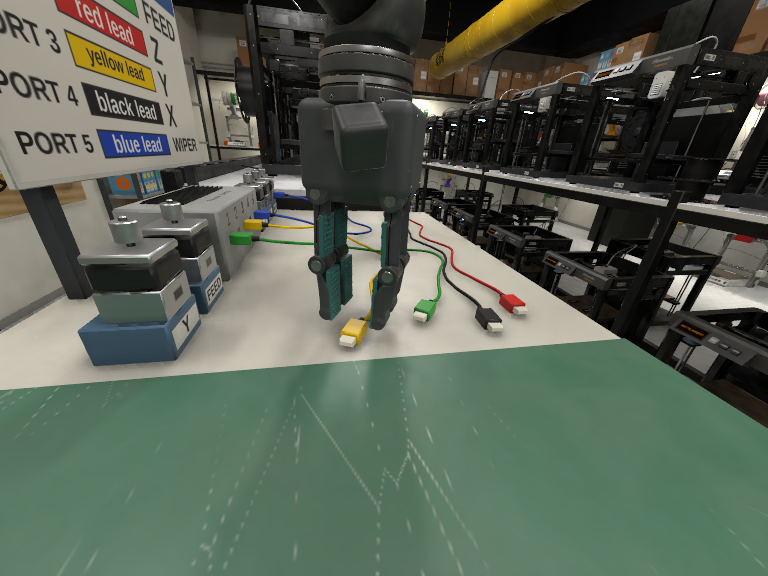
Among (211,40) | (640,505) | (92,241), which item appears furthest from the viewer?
(211,40)

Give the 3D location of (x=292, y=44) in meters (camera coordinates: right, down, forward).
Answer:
(-0.274, -0.728, 0.878)

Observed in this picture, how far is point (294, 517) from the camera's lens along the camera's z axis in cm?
13.2

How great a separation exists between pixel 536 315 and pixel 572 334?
0.130 ft

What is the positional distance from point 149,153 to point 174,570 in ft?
1.583

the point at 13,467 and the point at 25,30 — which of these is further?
the point at 25,30

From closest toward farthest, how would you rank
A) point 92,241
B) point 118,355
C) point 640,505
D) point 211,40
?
point 640,505
point 118,355
point 92,241
point 211,40

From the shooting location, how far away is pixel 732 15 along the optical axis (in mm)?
2649

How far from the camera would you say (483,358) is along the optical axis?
0.796 ft

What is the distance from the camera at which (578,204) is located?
483.5 cm

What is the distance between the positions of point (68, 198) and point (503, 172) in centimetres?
300.4

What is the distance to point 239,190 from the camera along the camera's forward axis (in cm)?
45.6

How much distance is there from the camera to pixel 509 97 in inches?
202.28

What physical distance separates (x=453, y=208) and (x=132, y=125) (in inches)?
109.38

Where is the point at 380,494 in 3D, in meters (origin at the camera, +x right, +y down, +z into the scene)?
(-0.002, 0.100, 0.143)

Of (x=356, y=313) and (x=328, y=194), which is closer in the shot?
(x=328, y=194)

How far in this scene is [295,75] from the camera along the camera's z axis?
3.938ft

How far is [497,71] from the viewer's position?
16.343 ft

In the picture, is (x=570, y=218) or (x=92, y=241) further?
(x=570, y=218)

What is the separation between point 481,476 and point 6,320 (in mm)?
2625

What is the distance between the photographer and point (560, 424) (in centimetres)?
18.6

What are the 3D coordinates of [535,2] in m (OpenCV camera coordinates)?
(1.155, -2.176, 2.237)

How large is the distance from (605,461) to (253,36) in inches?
46.69
